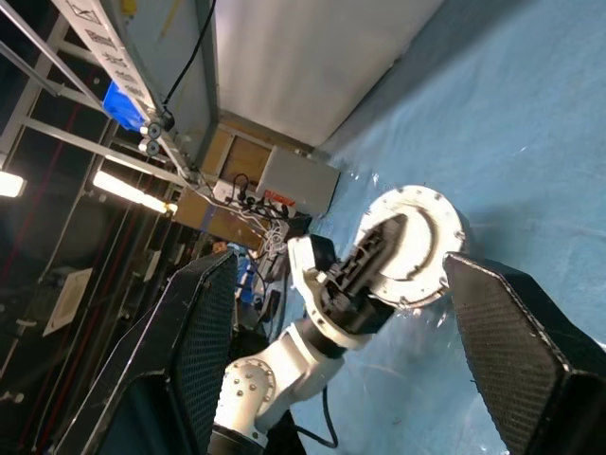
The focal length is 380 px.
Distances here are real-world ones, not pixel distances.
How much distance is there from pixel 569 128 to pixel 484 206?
0.240 feet

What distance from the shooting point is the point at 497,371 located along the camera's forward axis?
7.7 centimetres

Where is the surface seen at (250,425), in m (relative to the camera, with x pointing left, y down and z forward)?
(0.037, 0.151, 0.284)

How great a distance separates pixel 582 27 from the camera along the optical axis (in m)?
0.27

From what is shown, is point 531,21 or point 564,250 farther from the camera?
point 531,21

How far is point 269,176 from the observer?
2.756 feet

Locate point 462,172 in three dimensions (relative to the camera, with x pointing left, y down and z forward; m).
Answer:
(-0.149, -0.050, 0.341)

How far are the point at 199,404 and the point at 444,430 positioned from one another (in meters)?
0.23

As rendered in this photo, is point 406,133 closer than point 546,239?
No

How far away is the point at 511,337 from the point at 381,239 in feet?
0.61

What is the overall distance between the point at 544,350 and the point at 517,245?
203mm

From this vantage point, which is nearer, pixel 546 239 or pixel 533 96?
pixel 546 239

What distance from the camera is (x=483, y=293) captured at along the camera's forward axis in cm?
8.2

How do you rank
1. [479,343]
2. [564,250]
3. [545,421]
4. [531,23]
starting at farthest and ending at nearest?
[531,23], [564,250], [479,343], [545,421]

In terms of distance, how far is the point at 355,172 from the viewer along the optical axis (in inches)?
27.95

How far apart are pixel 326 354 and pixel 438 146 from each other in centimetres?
25.8

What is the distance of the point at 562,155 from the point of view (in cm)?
23.6

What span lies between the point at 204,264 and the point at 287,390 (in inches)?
9.65

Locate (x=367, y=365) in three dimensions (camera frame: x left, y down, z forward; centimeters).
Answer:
(-6.7, 13.5, 36.6)

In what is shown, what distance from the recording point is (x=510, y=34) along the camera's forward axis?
1.160ft

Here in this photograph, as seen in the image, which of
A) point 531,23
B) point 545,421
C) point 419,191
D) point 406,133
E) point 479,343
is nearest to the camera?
point 545,421

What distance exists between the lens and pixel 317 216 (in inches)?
34.74

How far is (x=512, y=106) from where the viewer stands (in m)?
0.31
